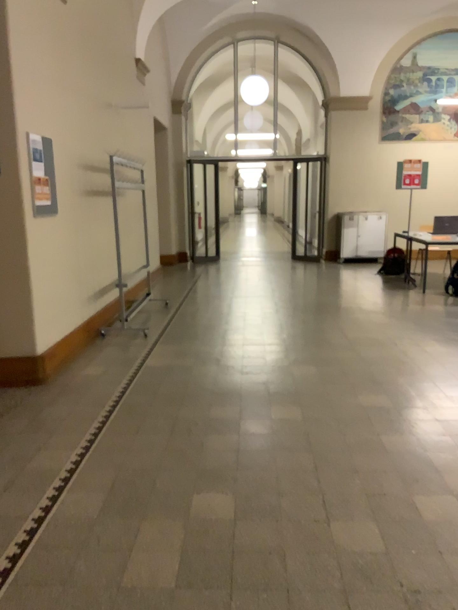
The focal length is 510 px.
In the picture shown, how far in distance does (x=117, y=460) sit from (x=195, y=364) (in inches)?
61.4

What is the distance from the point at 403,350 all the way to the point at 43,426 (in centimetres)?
298

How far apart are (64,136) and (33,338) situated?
172cm

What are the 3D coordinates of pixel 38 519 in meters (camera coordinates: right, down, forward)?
(-0.81, 0.95, 2.19)

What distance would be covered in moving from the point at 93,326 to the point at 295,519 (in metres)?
3.24

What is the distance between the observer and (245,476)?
8.25 ft

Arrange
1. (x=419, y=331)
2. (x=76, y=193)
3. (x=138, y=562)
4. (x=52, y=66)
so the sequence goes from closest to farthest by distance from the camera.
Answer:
1. (x=138, y=562)
2. (x=52, y=66)
3. (x=76, y=193)
4. (x=419, y=331)

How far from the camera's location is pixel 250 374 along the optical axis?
156 inches

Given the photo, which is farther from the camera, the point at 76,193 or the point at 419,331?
the point at 419,331

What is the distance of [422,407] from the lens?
10.8ft

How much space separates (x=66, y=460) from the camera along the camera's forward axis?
269 centimetres

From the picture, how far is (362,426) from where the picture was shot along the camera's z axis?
3.04m

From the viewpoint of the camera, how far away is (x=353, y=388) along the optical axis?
363cm

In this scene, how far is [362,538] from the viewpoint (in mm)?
2043

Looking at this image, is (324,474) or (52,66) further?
(52,66)

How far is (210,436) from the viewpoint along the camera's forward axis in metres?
2.94

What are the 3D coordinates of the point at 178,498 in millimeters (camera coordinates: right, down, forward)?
(-225, 916, 2342)

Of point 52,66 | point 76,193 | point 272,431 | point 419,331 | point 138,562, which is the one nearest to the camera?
point 138,562

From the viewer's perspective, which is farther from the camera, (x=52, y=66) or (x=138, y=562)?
(x=52, y=66)

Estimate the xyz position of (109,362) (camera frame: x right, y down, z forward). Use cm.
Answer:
(-99, 53, 427)

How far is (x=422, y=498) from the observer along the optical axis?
7.59 feet

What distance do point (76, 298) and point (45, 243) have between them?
77 centimetres

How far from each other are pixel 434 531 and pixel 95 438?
181 cm
